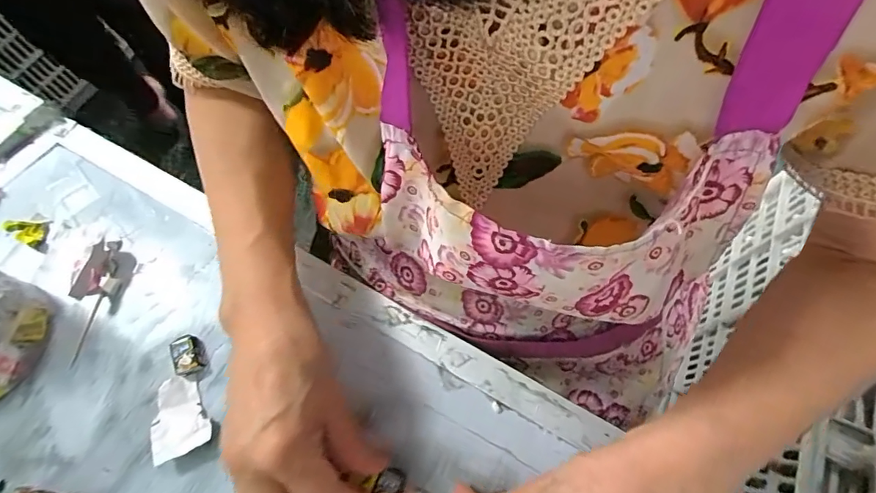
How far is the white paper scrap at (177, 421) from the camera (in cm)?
30.2
